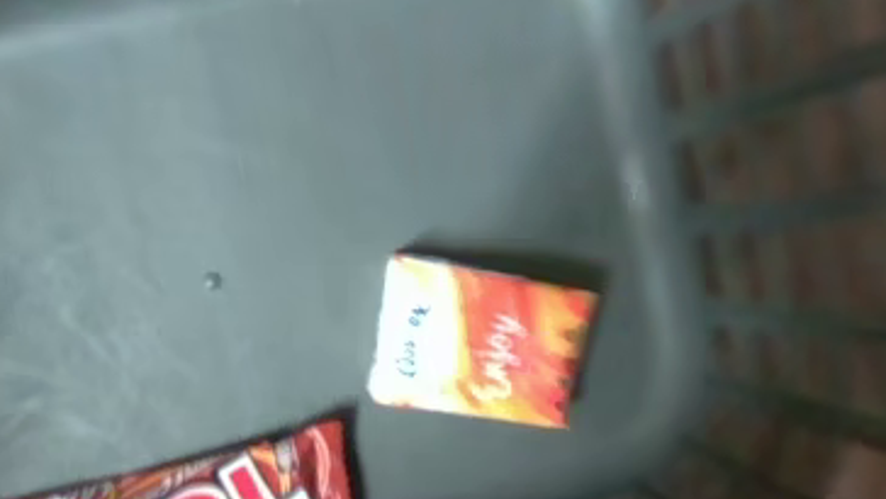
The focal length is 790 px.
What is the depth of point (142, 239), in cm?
29.4
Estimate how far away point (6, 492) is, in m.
0.29
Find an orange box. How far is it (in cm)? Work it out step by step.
Pixel: (483, 329)
Edges: (377, 326), (577, 357)
Size in the image = √((577 − 377)² + (357 − 326)²) = 202 px
True size ≈ 7.4 cm
Distance from the camera = focal length × true size ÷ size in the image = 790 × 7.4 ÷ 202 = 28.9 cm
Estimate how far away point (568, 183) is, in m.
0.31
